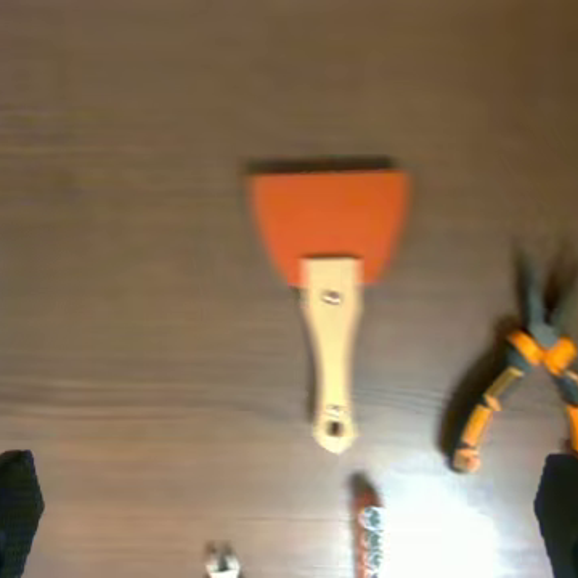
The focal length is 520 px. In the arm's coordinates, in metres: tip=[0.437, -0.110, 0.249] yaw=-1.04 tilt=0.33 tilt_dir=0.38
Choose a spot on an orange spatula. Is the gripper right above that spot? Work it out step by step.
Orange spatula: pixel (328, 214)
Spot straight below the gripper: (265, 301)
Gap right in the image ≈ 0.039 m
Gap up in the image ≈ 0.058 m
Image right, in the arm's axes = (cos(yaw), sin(yaw)) = (cos(-1.04), sin(-1.04)) = (0.506, -0.862)
Image up, in the arm's axes = (-sin(yaw), cos(yaw)) = (0.862, 0.506)
Move = gap right × image right + gap up × image up = 0.039 × (0.506, -0.862) + 0.058 × (0.862, 0.506) = (0.070, -0.004) m
Target = tip + move = (0.437, -0.110) + (0.070, -0.004) = (0.507, -0.114) m
Distance to move = √(0.070² + (-0.004)²) = 0.070 m
Lined up (within 0.02 m)? 0.070 ≥ 0.02, so no
